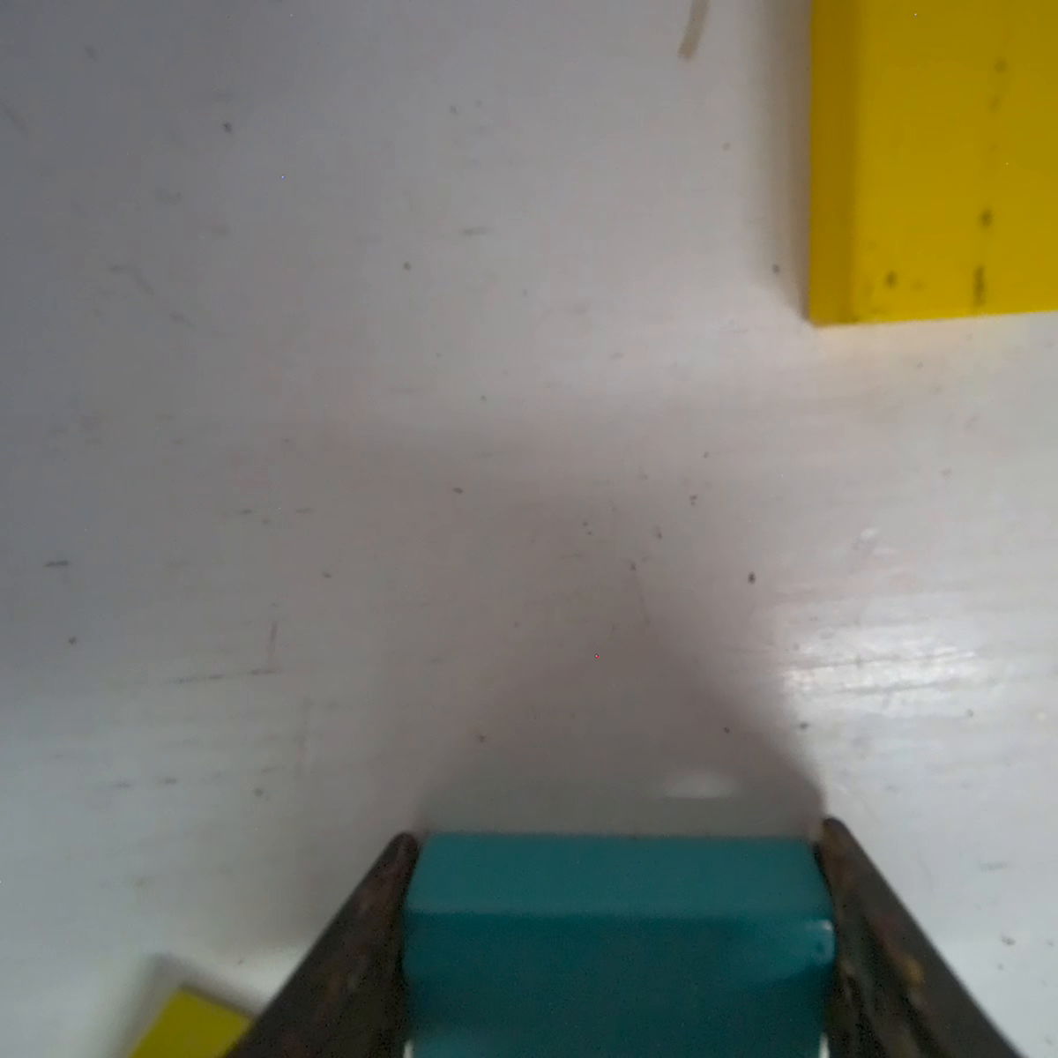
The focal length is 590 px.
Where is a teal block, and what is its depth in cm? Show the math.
Pixel: (580, 945)
Edge pixels: (405, 946), (834, 946)
Apparent size = 834 − 405 = 429 px
Physical size ≈ 5.6 cm
Distance from the camera = focal length × physical size ÷ apparent size = 590 × 5.6 ÷ 429 = 7.7 cm
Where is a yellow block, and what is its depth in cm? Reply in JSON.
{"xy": [968, 97], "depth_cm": 5.7}
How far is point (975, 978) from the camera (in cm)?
9.3
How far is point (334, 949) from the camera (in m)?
0.071
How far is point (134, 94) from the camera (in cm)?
6.8
